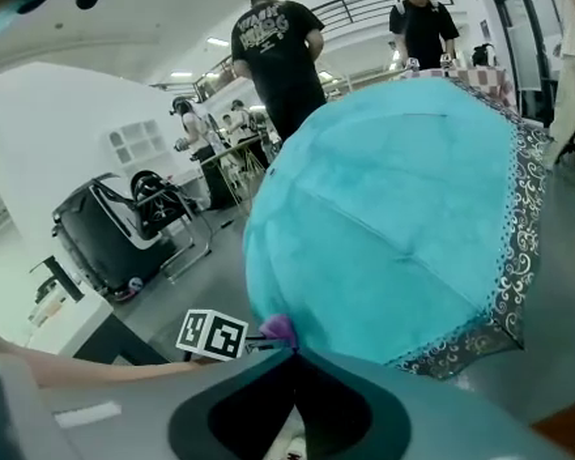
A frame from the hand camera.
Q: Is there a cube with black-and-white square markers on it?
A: Yes, there is a white cube with black square markers near the arm on the left.
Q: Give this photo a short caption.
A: Open turquoise umbrella in a busy indoor workspace
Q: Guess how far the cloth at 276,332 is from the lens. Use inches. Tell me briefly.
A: 14.2 inches.
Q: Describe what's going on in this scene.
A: A gripper's view shows a large open turquoise umbrella with a dark, swirl-patterned border, filling much of the view. Behind it, several people are standing around a bright indoor space with tables and white walls. An arm reaches in from the left near a cube with black-and-white markers, and a black chair stands on the grey floor farther back.
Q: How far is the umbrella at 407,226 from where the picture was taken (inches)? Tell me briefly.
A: I'd estimate 9.4 inches.
